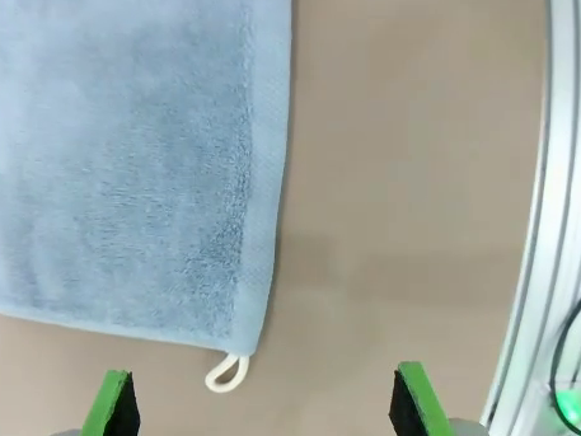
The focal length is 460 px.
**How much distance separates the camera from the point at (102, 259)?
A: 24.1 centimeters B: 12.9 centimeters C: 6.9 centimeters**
A

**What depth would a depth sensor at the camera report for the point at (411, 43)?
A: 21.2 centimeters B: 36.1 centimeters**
A

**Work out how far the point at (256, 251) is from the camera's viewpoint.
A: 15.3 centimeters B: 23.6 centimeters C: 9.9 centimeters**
B

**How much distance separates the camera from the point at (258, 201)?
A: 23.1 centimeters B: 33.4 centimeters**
A

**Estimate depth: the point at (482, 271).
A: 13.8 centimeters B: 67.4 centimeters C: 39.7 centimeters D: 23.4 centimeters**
D

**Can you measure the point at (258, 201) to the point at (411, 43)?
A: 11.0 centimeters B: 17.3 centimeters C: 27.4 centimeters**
A

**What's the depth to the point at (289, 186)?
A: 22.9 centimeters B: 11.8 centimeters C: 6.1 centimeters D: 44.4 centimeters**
A

